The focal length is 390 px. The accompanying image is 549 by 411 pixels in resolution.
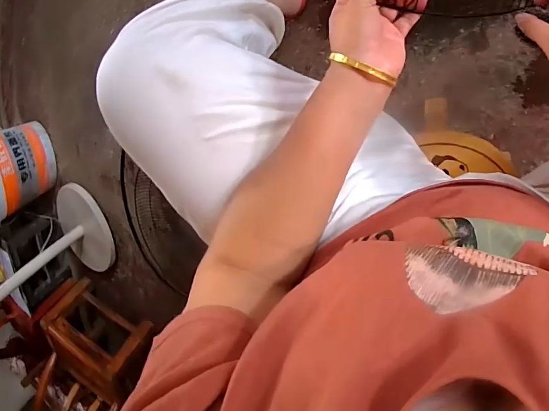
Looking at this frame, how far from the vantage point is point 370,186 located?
15.79 inches

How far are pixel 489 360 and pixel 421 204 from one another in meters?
0.181

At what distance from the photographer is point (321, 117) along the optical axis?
1.030 ft

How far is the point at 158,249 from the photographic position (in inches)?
44.39

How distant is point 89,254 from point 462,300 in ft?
4.420

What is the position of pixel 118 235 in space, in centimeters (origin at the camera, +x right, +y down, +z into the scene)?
(-53.1, 10.7, 121.6)

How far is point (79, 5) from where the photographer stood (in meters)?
0.906

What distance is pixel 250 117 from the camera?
0.363 m

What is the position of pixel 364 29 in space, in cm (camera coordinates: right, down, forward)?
(6.9, -14.8, 29.5)

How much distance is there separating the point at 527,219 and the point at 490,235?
0.141 ft

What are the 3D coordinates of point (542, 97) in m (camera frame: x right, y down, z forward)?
(0.488, -0.200, 0.567)

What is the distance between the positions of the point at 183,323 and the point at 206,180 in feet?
0.432

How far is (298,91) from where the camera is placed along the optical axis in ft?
1.351

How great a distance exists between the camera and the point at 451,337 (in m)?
0.190

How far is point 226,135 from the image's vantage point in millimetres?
348

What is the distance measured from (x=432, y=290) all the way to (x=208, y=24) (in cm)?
32.6

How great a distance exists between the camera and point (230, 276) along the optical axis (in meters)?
0.341
